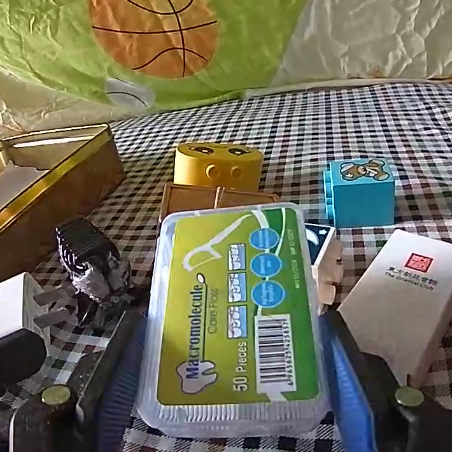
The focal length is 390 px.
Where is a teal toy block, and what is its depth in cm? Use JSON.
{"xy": [358, 186], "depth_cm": 21.7}
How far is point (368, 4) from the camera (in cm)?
38.6
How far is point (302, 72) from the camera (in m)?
0.450
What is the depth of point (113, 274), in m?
0.179
